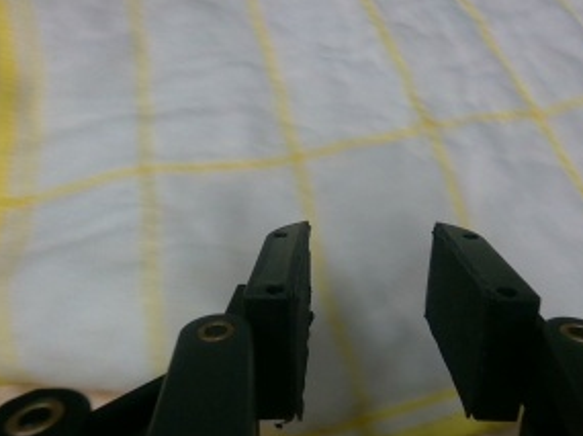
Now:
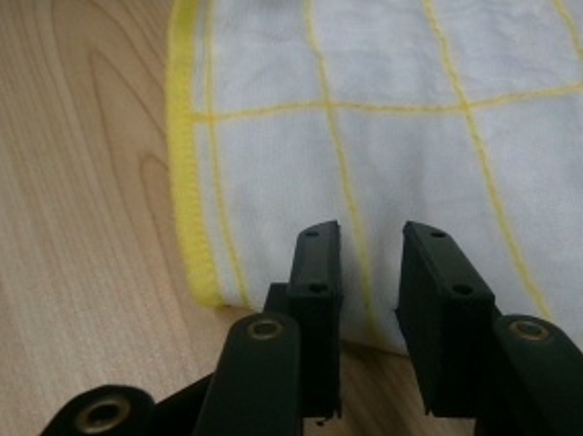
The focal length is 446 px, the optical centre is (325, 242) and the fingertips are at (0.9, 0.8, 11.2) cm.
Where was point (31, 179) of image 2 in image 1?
out of view
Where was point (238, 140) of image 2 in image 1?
[53, 214]
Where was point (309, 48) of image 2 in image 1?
[136, 112]
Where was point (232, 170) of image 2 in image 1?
[42, 248]
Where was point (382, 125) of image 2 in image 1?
[204, 184]
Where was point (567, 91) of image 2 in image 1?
[397, 136]
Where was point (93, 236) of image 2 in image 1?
out of view
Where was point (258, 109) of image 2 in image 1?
[77, 181]
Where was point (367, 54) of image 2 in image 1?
[195, 112]
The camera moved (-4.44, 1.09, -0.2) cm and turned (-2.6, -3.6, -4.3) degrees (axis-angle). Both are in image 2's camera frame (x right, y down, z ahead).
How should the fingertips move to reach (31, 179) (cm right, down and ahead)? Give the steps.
In image 1: out of view, so can't triangulate
Estimated depth ≈ 12.7 cm
Right of the camera = (x − centre x) × depth ÷ focal length = (31 − 325) × 12.7 ÷ 446 = -8.4 cm
Down from the camera = (y − centre y) × depth ÷ focal length = (179 − 242) × 12.7 ÷ 446 = -1.8 cm
From the fingertips = (right, down, depth) − fingertips = (-8.4, -1.8, 12.7) − (0.9, 0.8, 11.2) = (-9.3, -2.6, 1.5) cm
If I closed now, would that point be between the fingertips? no
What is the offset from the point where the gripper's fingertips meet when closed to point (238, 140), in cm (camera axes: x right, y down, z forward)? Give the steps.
In image 1: (53, 214)
Lens distortion: small
With the camera's turn undone = (53, 214) rotated by (2.6, 3.6, 4.3) degrees = (92, 176)
Shift in x = 92 − 238 = -146 px
Pixels from centre = 92 − 325 = -233 px
Depth = (focal length × move right − pixels from centre × move ahead) ÷ shift = (446 × (-4.44) − (-233) × (-0.2)) ÷ (-146) = (-1980.24 − 46.6) ÷ (-146) = -2026.84 ÷ (-146) = 13.9 cm
Right of the camera = (x − centre x) × depth ÷ focal length = (238 − 325) × 13.9 ÷ 446 = -2.7 cm
Down from the camera = (y − centre y) × depth ÷ focal length = (140 − 242) × 13.9 ÷ 446 = -3.2 cm
From the fingertips = (right, down, depth) − fingertips = (-2.7, -3.2, 13.9) − (0.9, 0.8, 11.2) = (-3.6, -4.0, 2.7) cm
If I closed now, would that point be between the fingertips? no
